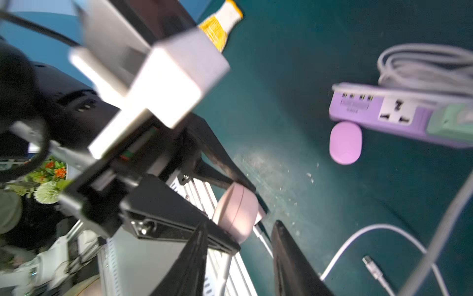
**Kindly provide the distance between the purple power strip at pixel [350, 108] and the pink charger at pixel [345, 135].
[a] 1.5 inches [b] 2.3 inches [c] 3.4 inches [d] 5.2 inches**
a

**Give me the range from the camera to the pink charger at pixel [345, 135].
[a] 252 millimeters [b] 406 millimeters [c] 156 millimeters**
a

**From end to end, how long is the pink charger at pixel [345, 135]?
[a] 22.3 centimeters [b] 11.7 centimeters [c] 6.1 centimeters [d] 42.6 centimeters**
c

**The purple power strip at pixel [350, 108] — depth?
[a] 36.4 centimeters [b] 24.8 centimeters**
b

